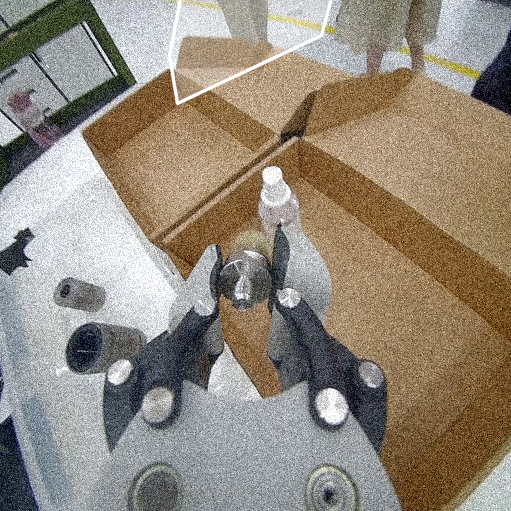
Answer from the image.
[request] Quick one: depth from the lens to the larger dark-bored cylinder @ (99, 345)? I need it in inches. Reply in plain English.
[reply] Around 8.9 inches.
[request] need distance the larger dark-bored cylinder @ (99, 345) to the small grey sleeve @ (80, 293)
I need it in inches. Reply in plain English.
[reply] The distance is about 4.1 inches.
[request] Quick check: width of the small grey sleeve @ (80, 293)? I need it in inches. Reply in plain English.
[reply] The small grey sleeve @ (80, 293): about 1.5 inches.
